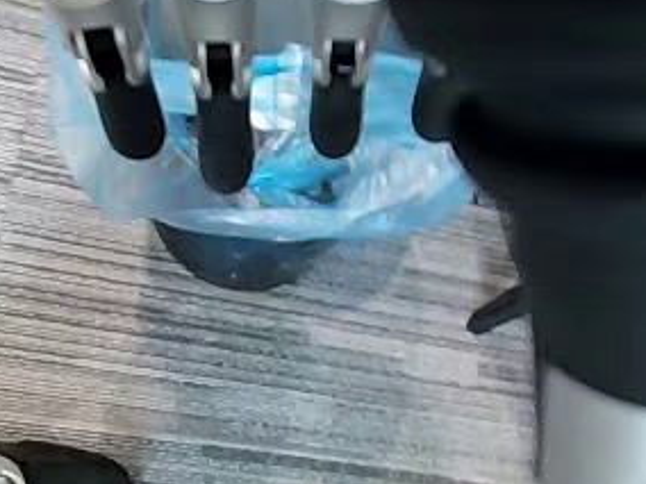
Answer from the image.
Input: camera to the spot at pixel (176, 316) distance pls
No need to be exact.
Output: About 0.57 metres
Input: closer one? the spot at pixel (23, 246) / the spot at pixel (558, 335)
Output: The spot at pixel (558, 335)
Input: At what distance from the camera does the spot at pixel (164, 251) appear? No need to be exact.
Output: About 0.58 metres
